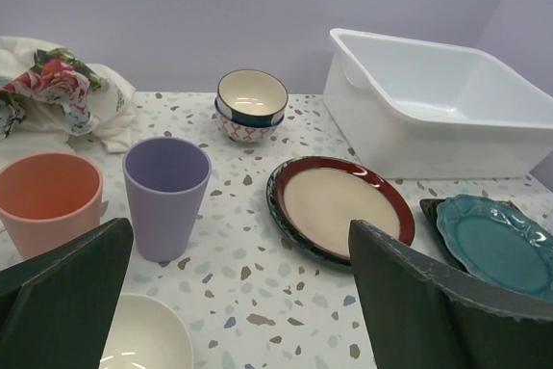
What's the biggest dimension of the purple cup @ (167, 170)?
5.4in
